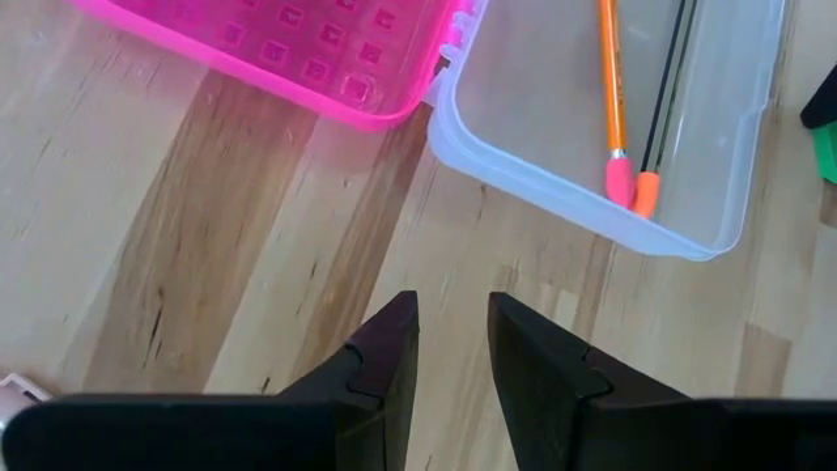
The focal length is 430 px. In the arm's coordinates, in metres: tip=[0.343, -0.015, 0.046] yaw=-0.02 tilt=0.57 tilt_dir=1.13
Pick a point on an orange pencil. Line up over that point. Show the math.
Orange pencil: pixel (620, 185)
Spot straight below the gripper: (410, 313)
Offset right in the picture ≈ 0.096 m
Offset up in the picture ≈ 0.056 m
Picture right, in the arm's axes = (cos(yaw), sin(yaw)) = (cos(-0.02), sin(-0.02)) = (1.000, -0.020)
Picture up, in the arm's axes = (-sin(yaw), cos(yaw)) = (0.020, 1.000)
Move = offset right * picture right + offset up * picture up = 0.096 * (1.000, -0.020) + 0.056 * (0.020, 1.000) = (0.097, 0.054) m
New position = tip + move = (0.343, -0.015) + (0.097, 0.054) = (0.440, 0.039) m
Distance to move = sqrt(0.097^2 + 0.054^2) = 0.111 m
Lined up before the move (within 0.02 m)? 0.111 >= 0.02, so no
